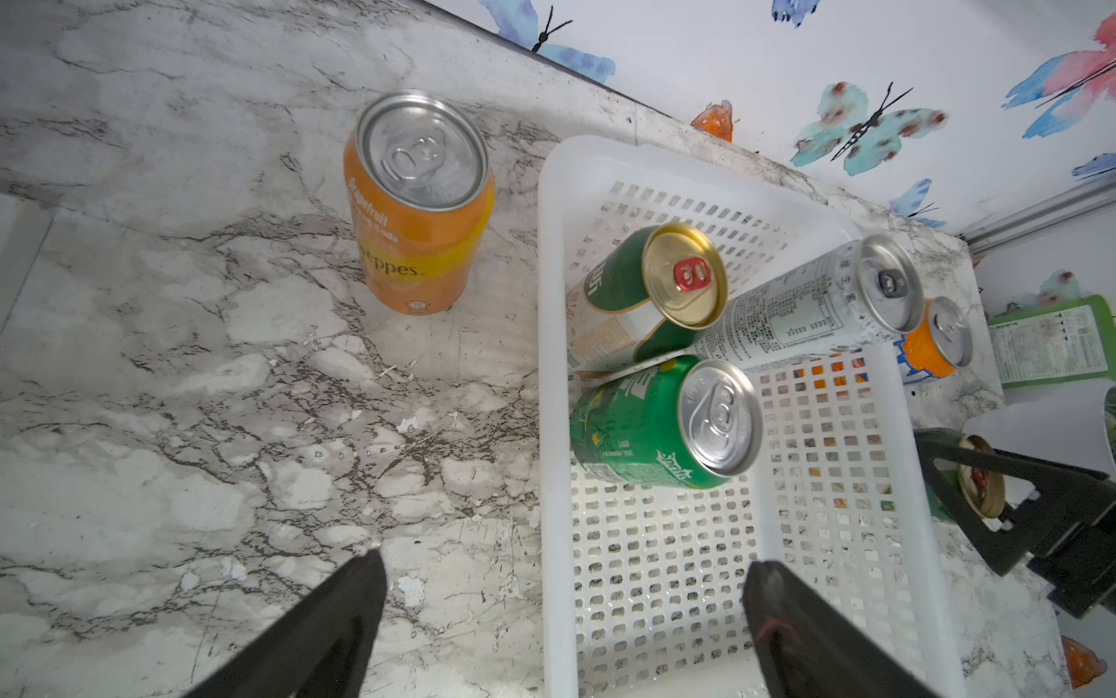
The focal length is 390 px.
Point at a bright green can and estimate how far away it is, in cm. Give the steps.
Pixel: (668, 427)
Edges: (661, 485), (671, 359)
Span in the image = √((671 - 661)² + (485 - 359)²) = 126 px
Real span ≈ 6.1 cm
Distance from the camera = focal length × real span / span in the image = 390 × 6.1 / 126 = 18.9 cm
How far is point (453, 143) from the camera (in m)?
0.17
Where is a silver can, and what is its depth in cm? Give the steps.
Pixel: (846, 301)
Edges: (792, 270), (818, 357)
Span in the image = √((818 - 792)² + (357 - 270)²) = 91 px
Real span ≈ 5.2 cm
Distance from the camera = focal length × real span / span in the image = 390 × 5.2 / 91 = 22.3 cm
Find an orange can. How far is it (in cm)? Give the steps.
Pixel: (420, 185)
Edges: (352, 214), (494, 188)
Span in the image = √((494 - 352)² + (214 - 188)²) = 144 px
Real span ≈ 6.2 cm
Distance from the camera = focal length × real span / span in the image = 390 × 6.2 / 144 = 16.8 cm
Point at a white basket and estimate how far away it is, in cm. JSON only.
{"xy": [648, 556], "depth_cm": 29.2}
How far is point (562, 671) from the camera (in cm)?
15.0
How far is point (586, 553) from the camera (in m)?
0.27
